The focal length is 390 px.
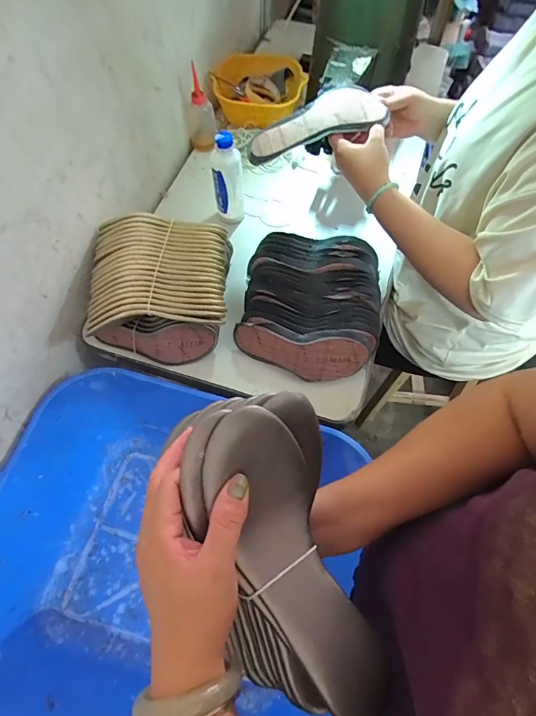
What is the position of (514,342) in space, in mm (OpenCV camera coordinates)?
(444, -27, 700)

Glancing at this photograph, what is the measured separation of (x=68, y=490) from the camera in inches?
28.11

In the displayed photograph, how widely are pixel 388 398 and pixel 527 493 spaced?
3.367 ft

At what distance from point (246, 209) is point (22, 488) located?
68.5cm

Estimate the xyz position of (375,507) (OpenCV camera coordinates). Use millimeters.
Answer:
(100, 138, 355)

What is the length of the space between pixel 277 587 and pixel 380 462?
155mm

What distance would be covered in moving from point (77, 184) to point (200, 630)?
65.9 cm

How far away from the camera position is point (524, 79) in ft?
1.635

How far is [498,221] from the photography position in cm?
49.8

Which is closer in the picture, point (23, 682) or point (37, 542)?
point (23, 682)

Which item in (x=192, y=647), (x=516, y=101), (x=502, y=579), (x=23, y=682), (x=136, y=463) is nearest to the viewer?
(x=502, y=579)

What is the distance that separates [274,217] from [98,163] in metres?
0.352

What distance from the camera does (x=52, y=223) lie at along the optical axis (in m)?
0.608

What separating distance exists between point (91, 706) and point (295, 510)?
0.550 m

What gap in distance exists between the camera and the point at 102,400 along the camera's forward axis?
0.726 m

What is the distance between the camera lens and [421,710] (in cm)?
21.2

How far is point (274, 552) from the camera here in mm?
283

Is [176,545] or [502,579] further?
[176,545]

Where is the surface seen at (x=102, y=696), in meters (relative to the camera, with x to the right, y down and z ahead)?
(-0.251, 0.514, 0.576)

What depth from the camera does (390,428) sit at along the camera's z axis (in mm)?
1413

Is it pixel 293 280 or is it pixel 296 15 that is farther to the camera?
pixel 296 15

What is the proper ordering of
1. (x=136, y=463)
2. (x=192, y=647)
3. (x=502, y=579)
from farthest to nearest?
(x=136, y=463), (x=192, y=647), (x=502, y=579)

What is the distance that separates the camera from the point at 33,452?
0.656 meters
